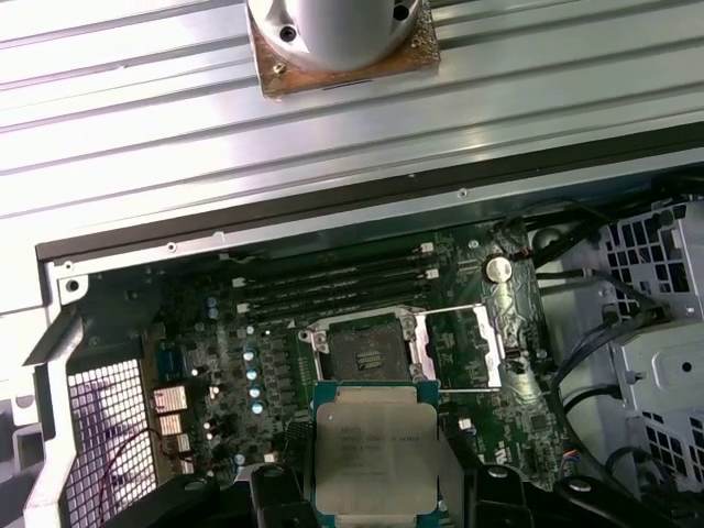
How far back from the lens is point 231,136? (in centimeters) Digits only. 38.1
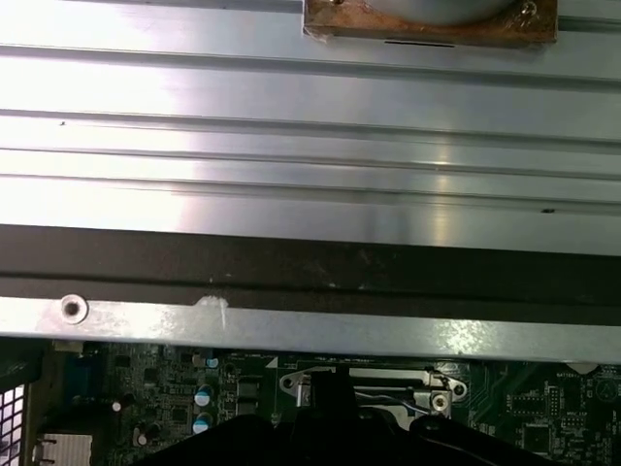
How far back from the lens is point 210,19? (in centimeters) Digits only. 24.1
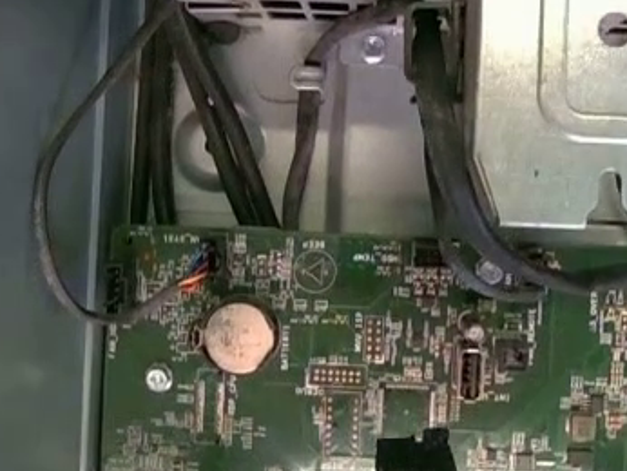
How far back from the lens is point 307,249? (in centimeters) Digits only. 21.1
